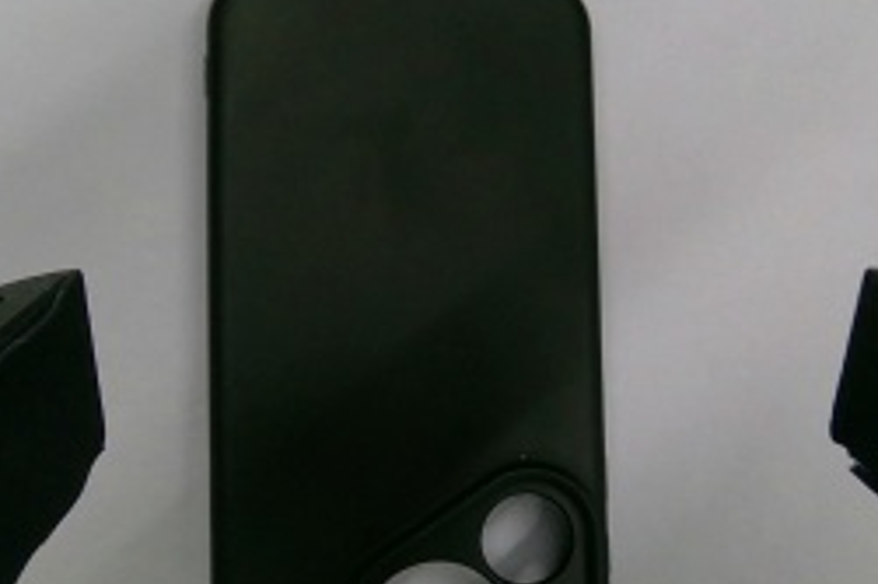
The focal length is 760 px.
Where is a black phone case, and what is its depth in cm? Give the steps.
Pixel: (407, 257)
Edges: (214, 345), (595, 340)
Apparent size = √((595 − 214)² + (345 − 340)²) = 381 px
Physical size ≈ 7.5 cm
Distance = focal length × physical size ÷ apparent size = 760 × 7.5 ÷ 381 = 15.0 cm
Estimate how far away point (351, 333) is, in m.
0.147
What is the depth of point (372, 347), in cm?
14.8
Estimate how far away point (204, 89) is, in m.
0.157
